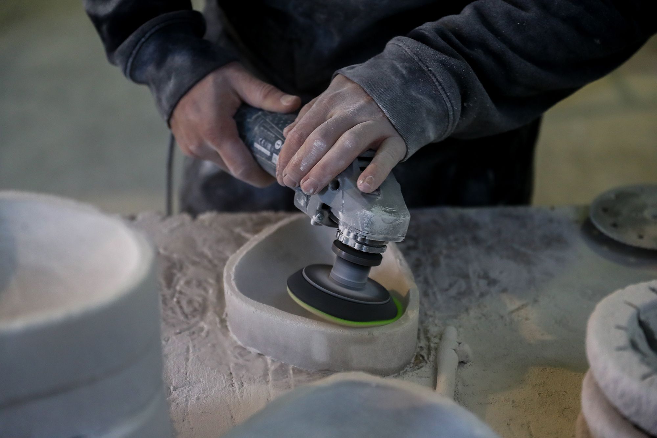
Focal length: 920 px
Measured across, the sweatshirt cuff at (170, 57) comes to 4 inches.
The polishing disc at (341, 304) appears at a camera distance of 37 inches.
The sweatshirt cuff at (170, 57) is at a depth of 44 inches.
The estimated width of the angle grinder is 6 inches.
